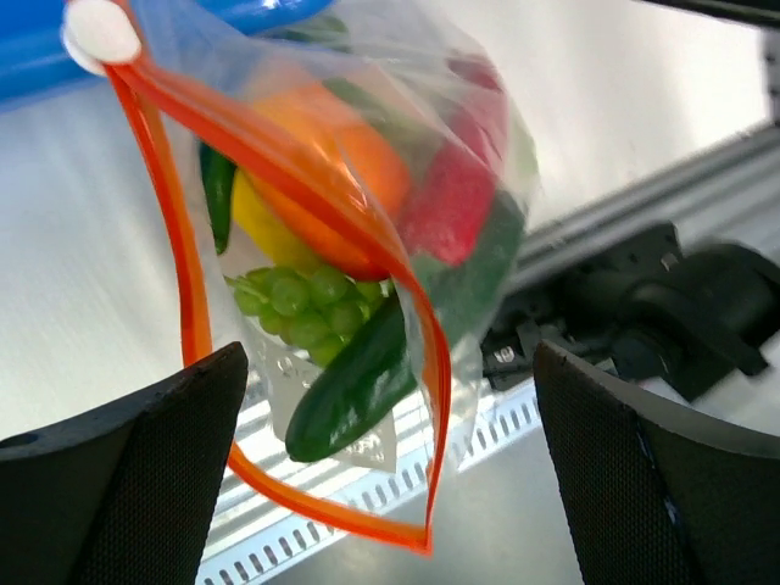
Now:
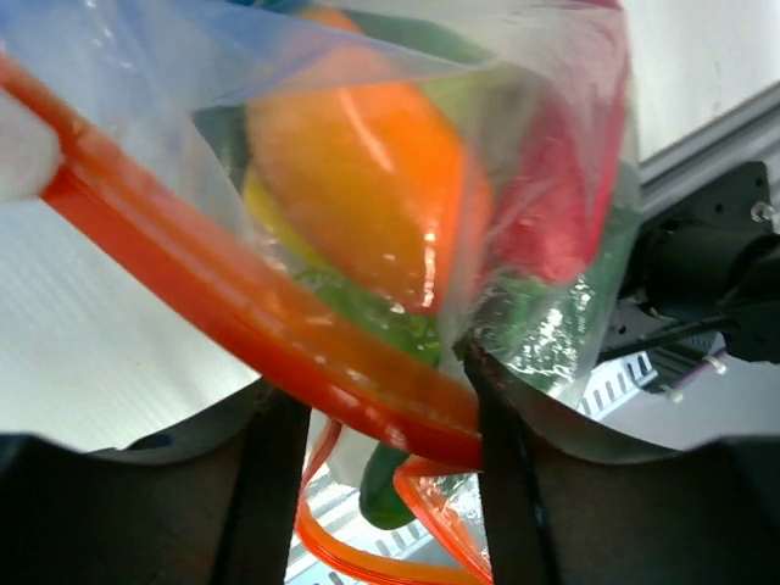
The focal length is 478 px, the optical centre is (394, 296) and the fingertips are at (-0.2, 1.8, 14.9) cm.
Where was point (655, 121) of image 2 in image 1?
[578, 185]
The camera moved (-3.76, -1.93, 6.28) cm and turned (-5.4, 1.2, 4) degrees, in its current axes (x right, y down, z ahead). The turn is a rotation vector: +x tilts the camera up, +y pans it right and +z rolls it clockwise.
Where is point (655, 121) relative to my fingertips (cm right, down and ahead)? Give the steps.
Same point in image 1: (578, 185)
Lens distortion: small
Corrected for the turn = (578, 185) rotated by (5.4, -1.2, -4) degrees = (562, 125)
Disparity in x = 562 - 655 = -93 px
Pixels from centre = 562 - 394 = 168 px
Depth = (focal length · move right - pixels from centre · move ahead) / disparity = (478 · (-3.76) - 168 · 6.28) / (-93) = (-1797.28 - 1055.04) / (-93) = -2852.32 / (-93) = 30.7 cm
Right of the camera ≈ 16.9 cm
Down from the camera ≈ -11.4 cm
Offset = (right, down, depth) - fingertips = (16.9, -11.4, 30.7) - (-0.2, 1.8, 14.9) = (17.1, -13.2, 15.8) cm
If I closed now, would that point be between the fingertips? no
